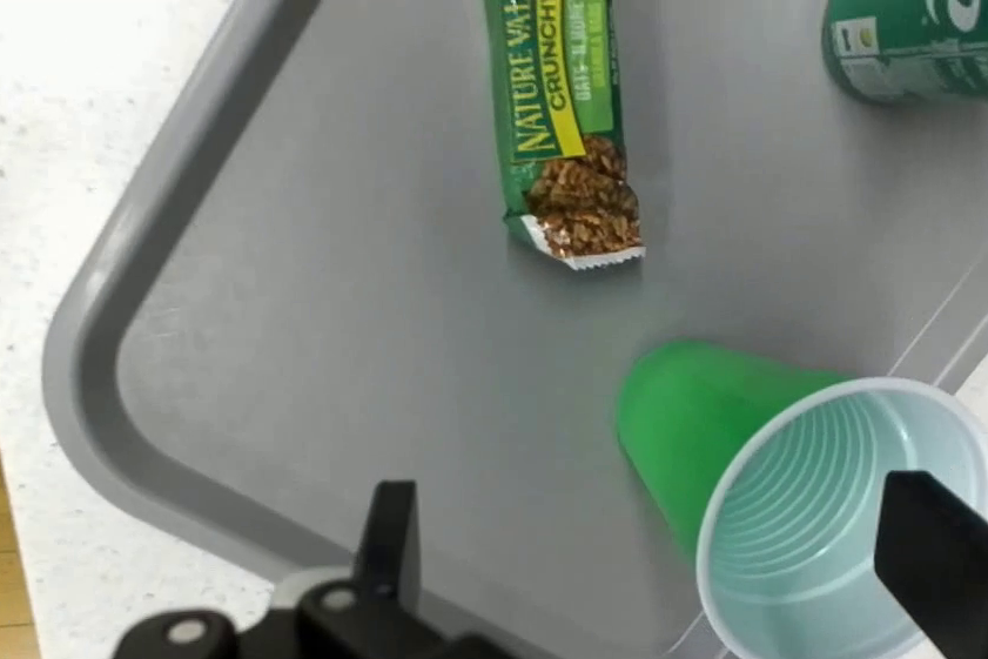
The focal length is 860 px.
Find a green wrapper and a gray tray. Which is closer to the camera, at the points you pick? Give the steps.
Green wrapper: pixel (556, 83), depth: about 27.4 cm
Gray tray: pixel (316, 342), depth: about 31.3 cm
Compare the depths: 27.4 < 31.3
Closer: green wrapper
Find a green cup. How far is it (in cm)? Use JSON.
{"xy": [801, 454], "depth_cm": 30.9}
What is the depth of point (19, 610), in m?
1.239
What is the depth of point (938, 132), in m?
0.331
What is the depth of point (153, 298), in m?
0.297
